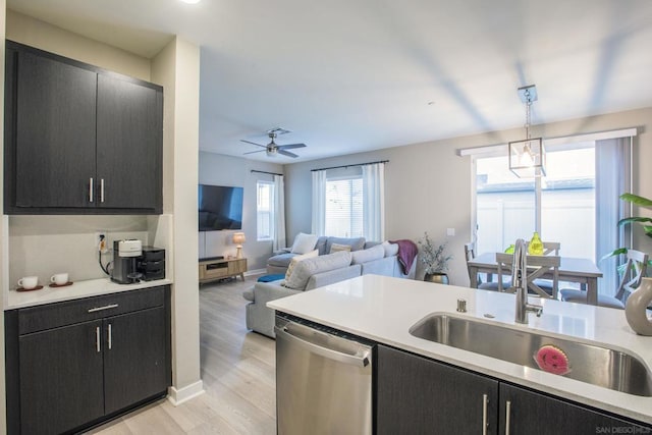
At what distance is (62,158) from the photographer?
6.30 feet

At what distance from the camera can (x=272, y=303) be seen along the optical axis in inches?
64.9

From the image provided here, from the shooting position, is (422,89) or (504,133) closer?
(422,89)

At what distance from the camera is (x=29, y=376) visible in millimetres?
1691

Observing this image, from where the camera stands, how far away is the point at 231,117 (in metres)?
4.01

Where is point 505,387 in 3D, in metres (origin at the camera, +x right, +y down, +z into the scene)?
(0.56, 0.53, 0.94)

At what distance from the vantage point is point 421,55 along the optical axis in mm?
2449

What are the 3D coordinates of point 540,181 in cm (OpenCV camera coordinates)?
(313, -52, 439)

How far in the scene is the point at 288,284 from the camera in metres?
3.21

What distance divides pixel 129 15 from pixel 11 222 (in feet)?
5.17

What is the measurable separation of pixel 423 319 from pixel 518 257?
511 millimetres

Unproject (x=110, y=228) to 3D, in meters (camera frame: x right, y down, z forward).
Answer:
(-1.73, 0.09, 2.42)

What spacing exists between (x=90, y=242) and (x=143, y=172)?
2.31 feet

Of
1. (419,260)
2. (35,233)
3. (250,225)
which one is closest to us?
(35,233)

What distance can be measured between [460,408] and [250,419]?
1.61m

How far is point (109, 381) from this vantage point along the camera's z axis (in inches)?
77.7

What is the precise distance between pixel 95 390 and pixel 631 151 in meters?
5.83

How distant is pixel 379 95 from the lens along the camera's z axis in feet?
10.8

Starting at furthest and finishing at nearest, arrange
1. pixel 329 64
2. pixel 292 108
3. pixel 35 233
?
pixel 292 108
pixel 329 64
pixel 35 233

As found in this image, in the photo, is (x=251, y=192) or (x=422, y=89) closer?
(x=422, y=89)

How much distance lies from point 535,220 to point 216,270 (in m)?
5.38

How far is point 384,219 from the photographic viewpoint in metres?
5.91

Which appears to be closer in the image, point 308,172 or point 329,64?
point 329,64
